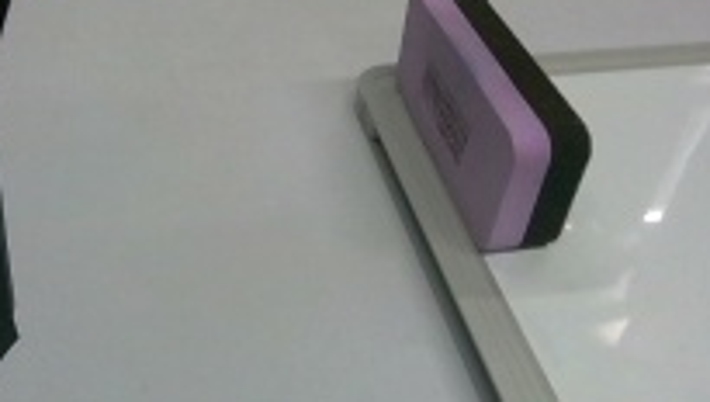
(1) Distance of the point at <642, 1> from the lens? Answer in mm. Return JSON.
Solution: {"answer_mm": 446}
(2) From the camera, how far is the point at <320, 233>? Answer in mm. Return JSON.
Solution: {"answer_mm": 281}
(3) Given 200 millimetres, is the point at <348, 74> nearer the camera than that? Return JSON.
Solution: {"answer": false}
(4) Can you tell how far the point at <614, 289> is from the camera? Answer in mm. Return JSON.
Solution: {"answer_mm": 263}
(5) Measure the straight-line distance from the point at <559, 285> to the point at <126, 337>. Answer in mm. Return JSON.
Solution: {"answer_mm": 145}
(6) Which is closer to the camera if you compare the point at <15, 105> and the point at <559, 285>? Return JSON.
Solution: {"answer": "point at <559, 285>"}
(7) How far away from the viewer does the point at <126, 337> sit? Answer in mm. Return JSON.
Solution: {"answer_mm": 239}
(8) Using depth, how far is the point at <320, 233> from the point at <614, 289>? Answer in mm. Return JSON.
Solution: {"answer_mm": 104}
